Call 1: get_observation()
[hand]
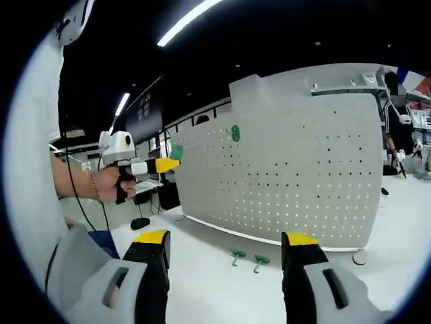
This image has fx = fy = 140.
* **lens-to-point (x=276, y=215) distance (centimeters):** 33.9
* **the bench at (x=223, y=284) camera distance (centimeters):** 23.2
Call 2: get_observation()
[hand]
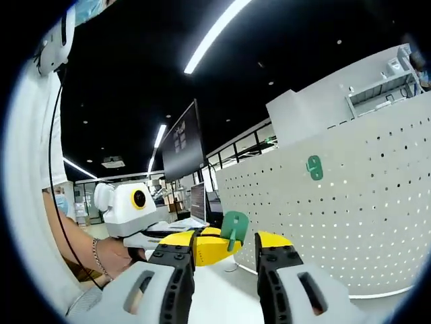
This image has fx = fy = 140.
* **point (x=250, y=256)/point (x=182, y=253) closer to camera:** point (x=182, y=253)
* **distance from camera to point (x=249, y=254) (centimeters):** 38.8
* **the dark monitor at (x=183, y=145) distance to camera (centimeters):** 78.6
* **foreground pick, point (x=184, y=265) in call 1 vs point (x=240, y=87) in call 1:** point (x=184, y=265) in call 1
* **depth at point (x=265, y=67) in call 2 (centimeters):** 198.6
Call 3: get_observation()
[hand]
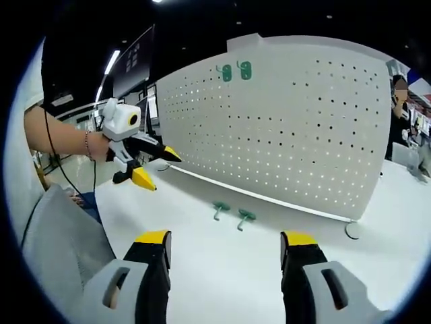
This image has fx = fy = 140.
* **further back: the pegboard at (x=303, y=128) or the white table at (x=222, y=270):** pegboard
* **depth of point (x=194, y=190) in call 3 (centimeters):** 41.6
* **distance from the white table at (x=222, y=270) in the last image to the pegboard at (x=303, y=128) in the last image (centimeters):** 29.6
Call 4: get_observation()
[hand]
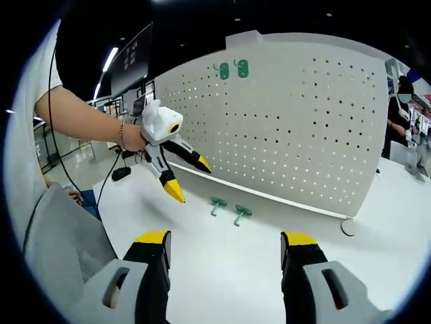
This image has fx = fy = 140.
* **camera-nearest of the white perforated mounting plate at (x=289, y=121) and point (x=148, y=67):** white perforated mounting plate at (x=289, y=121)
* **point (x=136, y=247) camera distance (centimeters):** 7.1
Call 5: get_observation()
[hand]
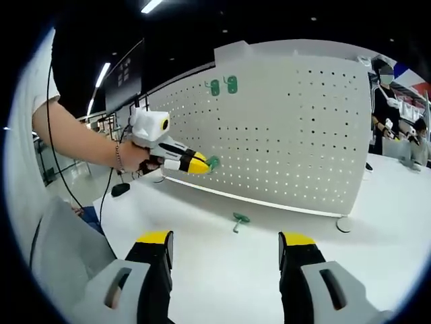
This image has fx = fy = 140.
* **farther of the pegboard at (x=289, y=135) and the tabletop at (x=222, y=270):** pegboard
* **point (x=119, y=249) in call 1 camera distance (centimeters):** 33.0
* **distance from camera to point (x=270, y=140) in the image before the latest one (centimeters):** 29.9
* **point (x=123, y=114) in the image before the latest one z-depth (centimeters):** 361.6
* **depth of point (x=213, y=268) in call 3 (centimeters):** 19.2
